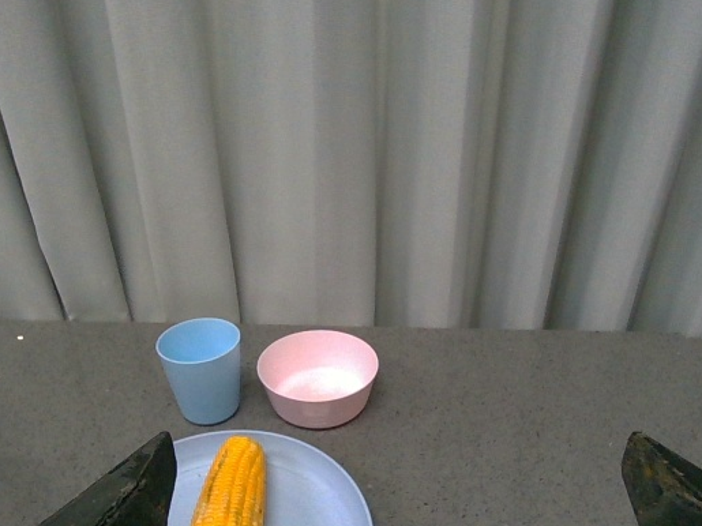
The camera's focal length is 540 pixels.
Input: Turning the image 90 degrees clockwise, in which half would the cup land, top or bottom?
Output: Top.
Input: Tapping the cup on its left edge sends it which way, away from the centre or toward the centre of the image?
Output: Toward the centre.
